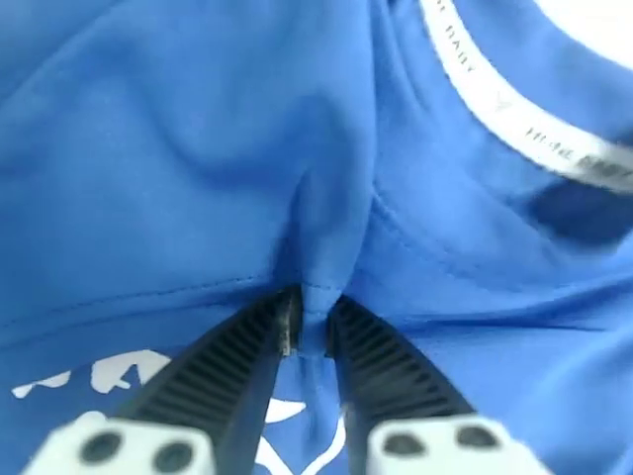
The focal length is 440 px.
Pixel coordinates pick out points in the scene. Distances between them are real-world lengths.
The direct distance between the point at [179, 134] and the point at [340, 347] works out to 6.9 centimeters.
The 3D distance between the point at [272, 278] and the point at [245, 410] comes to 4.6 centimeters.
The point at [245, 410] is at a depth of 9.1 centimeters.
Comparing the point at [194, 373] with the point at [179, 134], the nearer to the camera is the point at [194, 373].
From the viewpoint of this photo, the point at [340, 347] is 10.7 centimeters away.
The camera's distance to the point at [272, 278] comes out to 13.1 centimeters.
